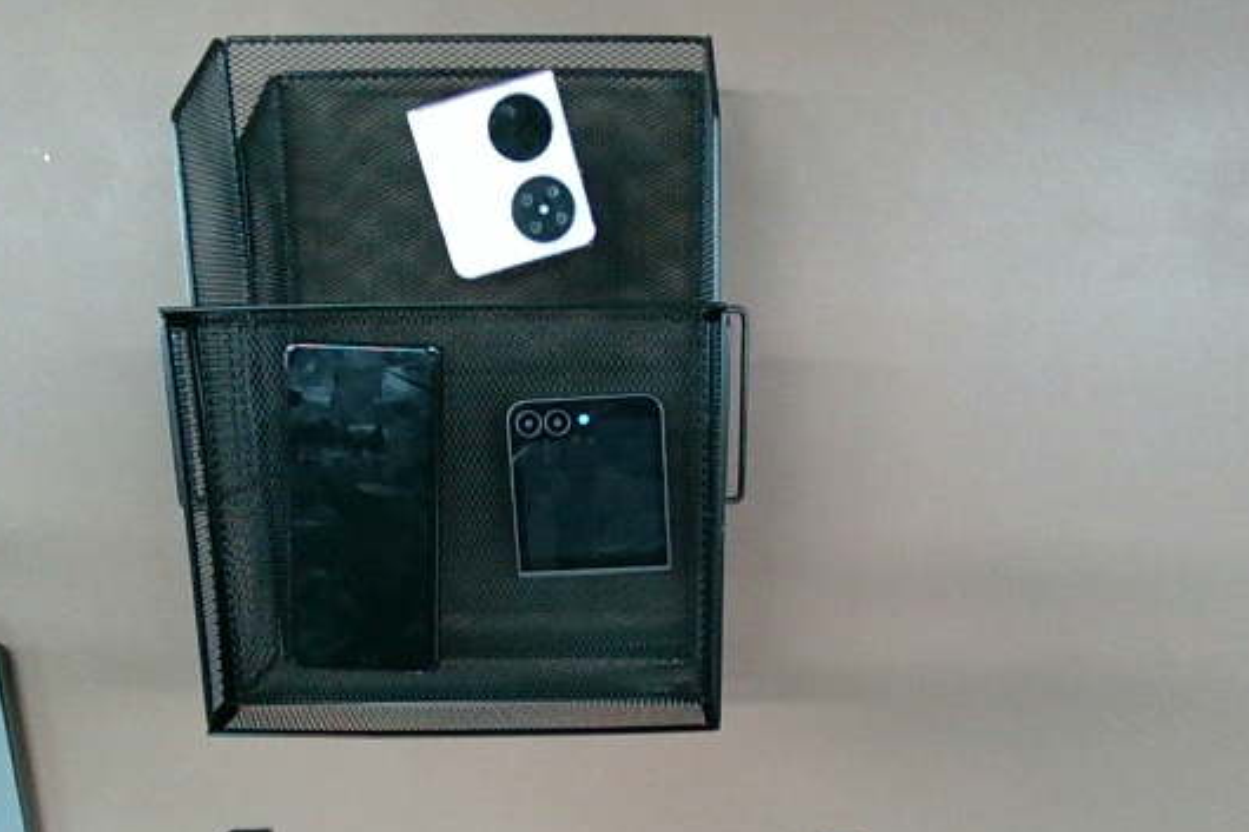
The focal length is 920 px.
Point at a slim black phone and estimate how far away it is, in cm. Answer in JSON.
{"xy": [364, 404], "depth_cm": 42.2}
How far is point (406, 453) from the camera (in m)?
0.43
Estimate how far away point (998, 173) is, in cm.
52.5
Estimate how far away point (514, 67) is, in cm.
51.1
